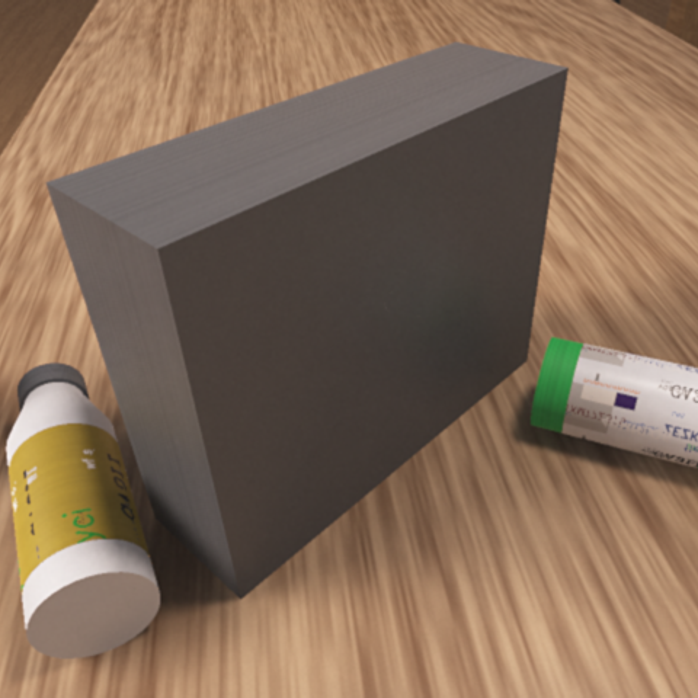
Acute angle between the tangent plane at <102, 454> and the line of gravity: 43°
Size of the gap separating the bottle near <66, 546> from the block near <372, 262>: 0.5cm
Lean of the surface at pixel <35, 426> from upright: 74°
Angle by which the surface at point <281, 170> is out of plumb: 90°
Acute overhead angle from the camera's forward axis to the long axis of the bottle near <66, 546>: 22°
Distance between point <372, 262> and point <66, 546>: 14.4cm
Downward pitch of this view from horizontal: 38°
